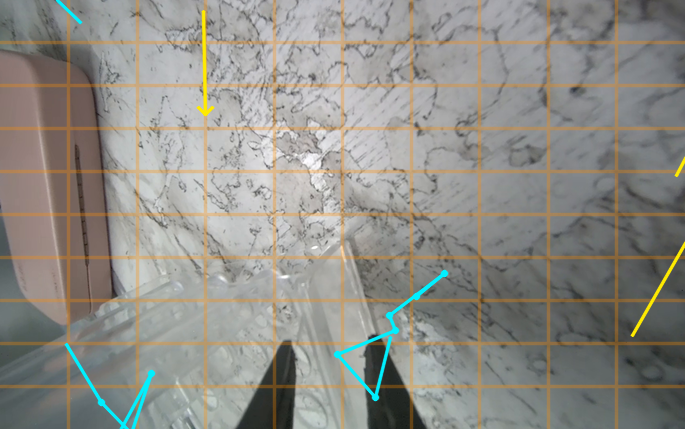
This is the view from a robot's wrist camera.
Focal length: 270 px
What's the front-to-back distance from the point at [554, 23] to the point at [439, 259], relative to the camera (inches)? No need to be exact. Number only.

1

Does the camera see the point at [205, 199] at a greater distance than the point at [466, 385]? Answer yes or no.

yes

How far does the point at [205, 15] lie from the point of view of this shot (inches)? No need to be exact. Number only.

5

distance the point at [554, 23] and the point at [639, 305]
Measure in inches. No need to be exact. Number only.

3

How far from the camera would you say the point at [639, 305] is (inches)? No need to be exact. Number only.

3

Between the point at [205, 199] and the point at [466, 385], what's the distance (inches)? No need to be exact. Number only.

6

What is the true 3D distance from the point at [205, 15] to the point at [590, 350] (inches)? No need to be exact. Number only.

7

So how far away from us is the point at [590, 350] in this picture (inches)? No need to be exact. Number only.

4

